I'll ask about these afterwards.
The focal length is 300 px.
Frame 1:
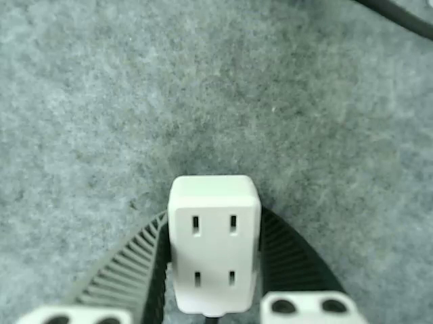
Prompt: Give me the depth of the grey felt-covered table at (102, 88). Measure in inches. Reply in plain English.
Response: Estimated at 4.4 in.

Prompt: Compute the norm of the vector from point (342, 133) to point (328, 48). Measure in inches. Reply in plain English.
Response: approx 1.3 in

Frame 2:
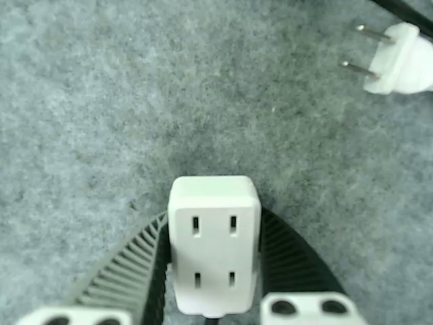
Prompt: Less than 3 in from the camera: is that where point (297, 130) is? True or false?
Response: False.

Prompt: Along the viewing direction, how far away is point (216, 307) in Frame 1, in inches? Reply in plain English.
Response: It's roughly 4.3 in from the lens.

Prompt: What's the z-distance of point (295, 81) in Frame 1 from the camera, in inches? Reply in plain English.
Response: I'd estimate 4.7 in.

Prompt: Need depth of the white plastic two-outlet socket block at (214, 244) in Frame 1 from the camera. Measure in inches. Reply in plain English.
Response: 4.0 in.

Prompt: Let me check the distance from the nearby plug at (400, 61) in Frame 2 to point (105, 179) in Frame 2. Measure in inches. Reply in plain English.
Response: That's roughly 4.6 in.

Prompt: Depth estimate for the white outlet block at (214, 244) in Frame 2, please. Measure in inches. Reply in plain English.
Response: The camera is 4.0 in from the white outlet block at (214, 244) in Frame 2.

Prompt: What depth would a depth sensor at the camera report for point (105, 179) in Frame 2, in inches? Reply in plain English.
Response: The depth is 4.7 in.

